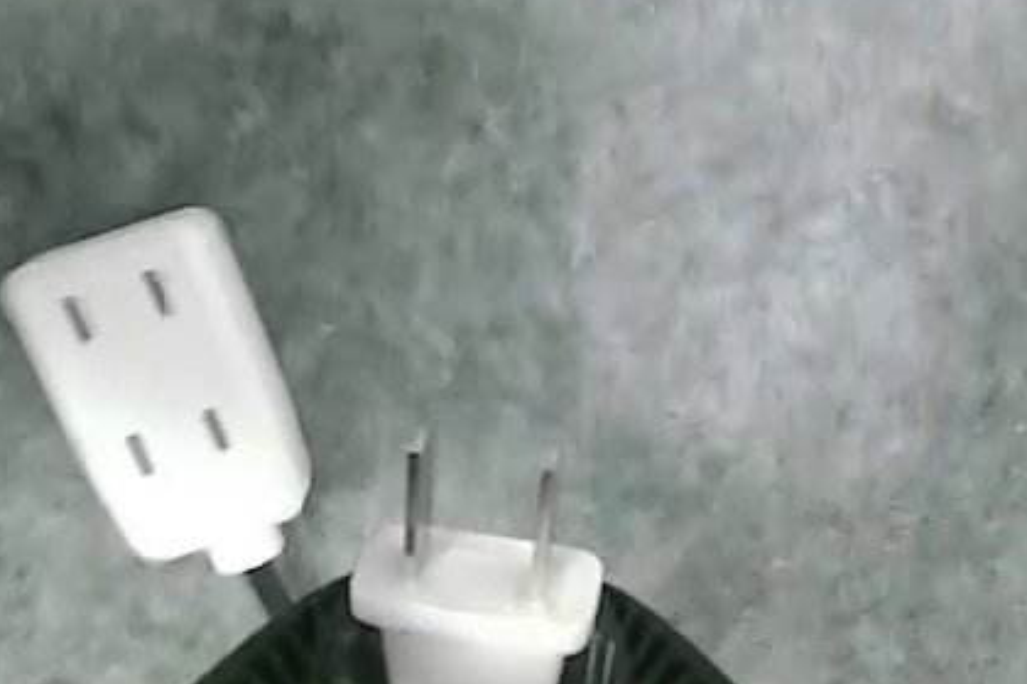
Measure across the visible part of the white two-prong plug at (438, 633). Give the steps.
True span ≈ 2.4 cm
Edge pixels: (351, 597), (558, 682)
Span in the image = sqrt((558 - 351)^2 + (682 - 597)^2) = 224 px
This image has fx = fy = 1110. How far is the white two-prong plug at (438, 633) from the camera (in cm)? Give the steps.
Depth = focal length * true span / span in the image = 1110 * 2.4 / 224 = 11.9 cm
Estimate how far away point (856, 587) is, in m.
0.22
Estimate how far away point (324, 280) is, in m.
0.19
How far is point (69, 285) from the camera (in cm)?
16.7
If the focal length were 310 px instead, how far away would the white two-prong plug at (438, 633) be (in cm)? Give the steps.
Depth = focal length * true span / span in the image = 310 * 2.4 / 224 = 3.3 cm
